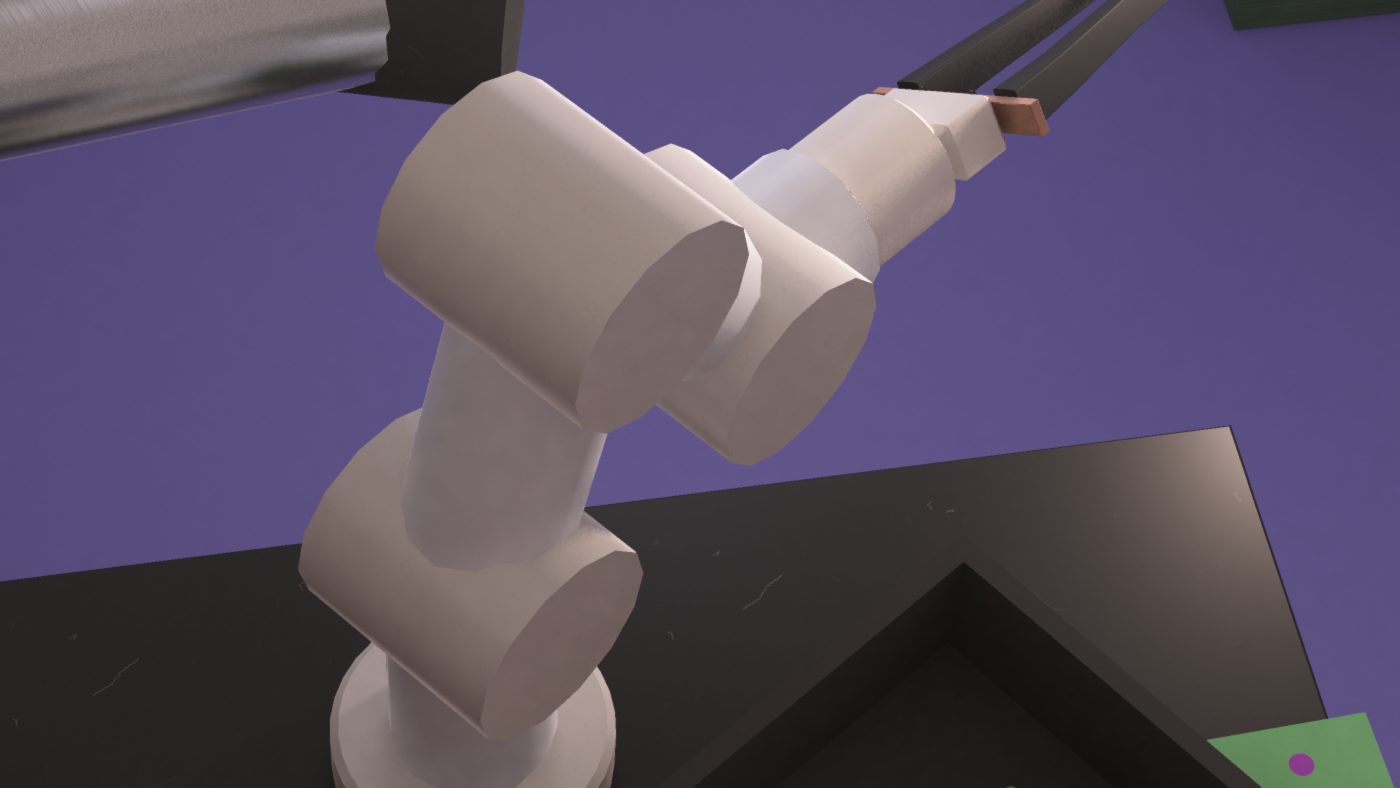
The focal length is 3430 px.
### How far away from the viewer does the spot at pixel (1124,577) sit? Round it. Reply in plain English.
Roughly 6 feet.

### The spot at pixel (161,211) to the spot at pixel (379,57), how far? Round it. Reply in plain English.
It's about 4 feet.

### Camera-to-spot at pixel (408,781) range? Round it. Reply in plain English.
About 5 feet.

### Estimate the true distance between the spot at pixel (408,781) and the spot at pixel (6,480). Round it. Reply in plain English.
~3 feet

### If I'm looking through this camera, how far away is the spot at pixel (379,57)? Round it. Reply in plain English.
It's roughly 5 feet from the lens.

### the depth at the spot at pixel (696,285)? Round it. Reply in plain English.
Roughly 4 feet.

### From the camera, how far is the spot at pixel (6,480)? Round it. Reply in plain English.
Looks like 8 feet.

